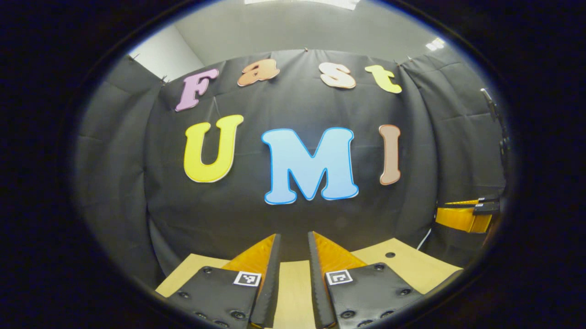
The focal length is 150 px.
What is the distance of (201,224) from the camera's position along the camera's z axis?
50.9cm

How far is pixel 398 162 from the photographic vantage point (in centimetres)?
66.2

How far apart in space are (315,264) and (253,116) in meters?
0.626

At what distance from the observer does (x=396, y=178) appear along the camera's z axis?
2.096 feet

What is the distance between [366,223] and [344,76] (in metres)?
0.880

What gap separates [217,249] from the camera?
0.509 metres

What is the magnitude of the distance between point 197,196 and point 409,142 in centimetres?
119.0

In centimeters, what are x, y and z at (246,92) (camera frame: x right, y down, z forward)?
(-22.0, -40.4, 58.4)

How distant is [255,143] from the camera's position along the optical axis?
22.56 inches

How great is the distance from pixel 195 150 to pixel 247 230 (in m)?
0.451

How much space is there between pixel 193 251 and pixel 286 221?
0.527 metres

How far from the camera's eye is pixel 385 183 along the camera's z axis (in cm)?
62.5

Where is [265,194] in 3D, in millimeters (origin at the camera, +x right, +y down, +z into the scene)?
(-108, 123, 561)

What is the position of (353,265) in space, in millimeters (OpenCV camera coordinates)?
(36, 66, 62)

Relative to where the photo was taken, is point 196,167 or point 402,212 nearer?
point 196,167

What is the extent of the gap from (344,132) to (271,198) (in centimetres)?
46.1

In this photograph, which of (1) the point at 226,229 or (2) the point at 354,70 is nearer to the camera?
(1) the point at 226,229

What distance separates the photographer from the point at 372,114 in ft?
2.159

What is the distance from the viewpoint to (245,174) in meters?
0.557

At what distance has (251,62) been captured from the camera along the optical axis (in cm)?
60.6
